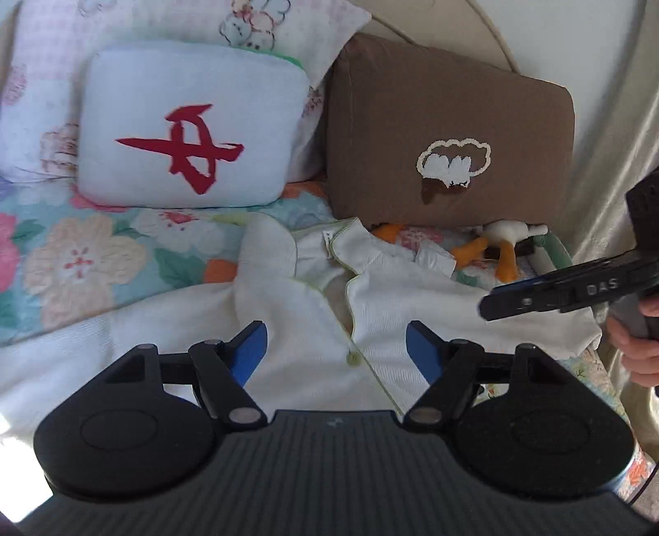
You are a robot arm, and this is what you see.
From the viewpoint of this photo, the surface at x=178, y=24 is 0.309 m away.
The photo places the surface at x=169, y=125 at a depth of 0.325 m.
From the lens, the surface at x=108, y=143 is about 0.304 m away.
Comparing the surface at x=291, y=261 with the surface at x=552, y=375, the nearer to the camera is the surface at x=552, y=375.
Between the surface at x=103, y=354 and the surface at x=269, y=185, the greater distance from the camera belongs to the surface at x=269, y=185.
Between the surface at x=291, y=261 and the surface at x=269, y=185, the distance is 0.141 m.
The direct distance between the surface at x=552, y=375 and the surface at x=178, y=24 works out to 0.527 m.
